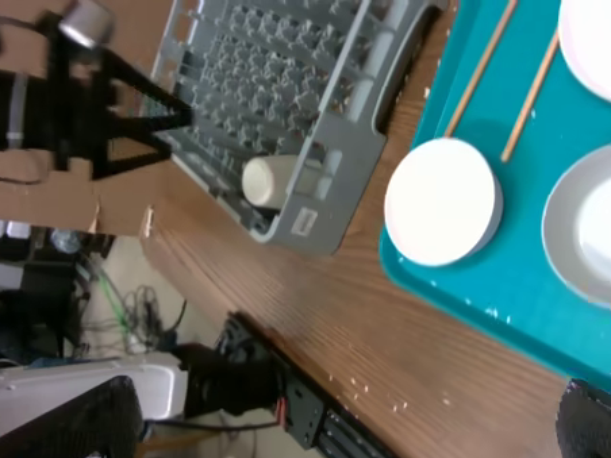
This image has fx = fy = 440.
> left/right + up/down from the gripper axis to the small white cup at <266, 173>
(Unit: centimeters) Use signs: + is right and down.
(-9.4, 6.7)
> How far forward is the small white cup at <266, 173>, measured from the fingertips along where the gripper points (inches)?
16.4
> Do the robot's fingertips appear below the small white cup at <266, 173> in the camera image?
yes
